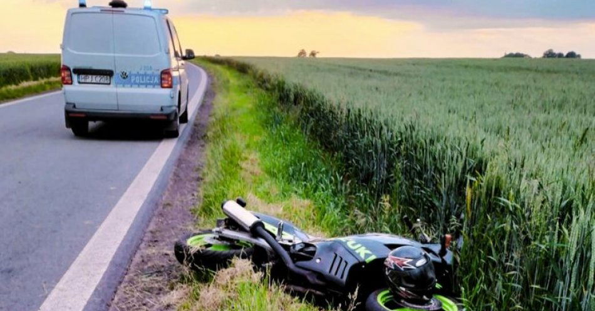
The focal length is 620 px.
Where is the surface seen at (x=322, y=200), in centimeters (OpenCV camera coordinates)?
(27, 49, 673)

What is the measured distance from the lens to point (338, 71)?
27109mm

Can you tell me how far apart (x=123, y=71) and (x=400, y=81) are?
9200 millimetres

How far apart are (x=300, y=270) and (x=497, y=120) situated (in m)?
4.43

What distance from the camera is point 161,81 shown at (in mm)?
11312

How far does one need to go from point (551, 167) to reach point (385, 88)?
9.33 meters

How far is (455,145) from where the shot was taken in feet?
15.6

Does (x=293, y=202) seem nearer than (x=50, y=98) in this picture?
Yes

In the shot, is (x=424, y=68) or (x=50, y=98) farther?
(x=424, y=68)

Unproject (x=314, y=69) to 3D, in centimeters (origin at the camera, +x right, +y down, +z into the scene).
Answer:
(76, -394, 2848)

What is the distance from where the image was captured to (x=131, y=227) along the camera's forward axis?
5.93 m

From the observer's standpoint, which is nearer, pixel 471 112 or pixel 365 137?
pixel 365 137

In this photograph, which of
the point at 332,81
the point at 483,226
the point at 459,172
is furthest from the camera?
the point at 332,81

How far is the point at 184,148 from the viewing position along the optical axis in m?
10.7

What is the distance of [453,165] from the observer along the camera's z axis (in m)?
4.58

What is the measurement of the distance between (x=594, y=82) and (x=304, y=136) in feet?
36.6

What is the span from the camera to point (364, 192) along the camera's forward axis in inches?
252

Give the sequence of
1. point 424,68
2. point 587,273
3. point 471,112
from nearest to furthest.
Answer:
point 587,273, point 471,112, point 424,68

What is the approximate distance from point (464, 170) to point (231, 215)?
1711mm

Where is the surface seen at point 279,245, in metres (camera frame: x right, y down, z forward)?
(-0.11, 0.56, 3.88)

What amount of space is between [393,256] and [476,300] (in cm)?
84

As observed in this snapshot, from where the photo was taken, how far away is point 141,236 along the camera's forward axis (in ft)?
18.8

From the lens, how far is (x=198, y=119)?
15.0 metres
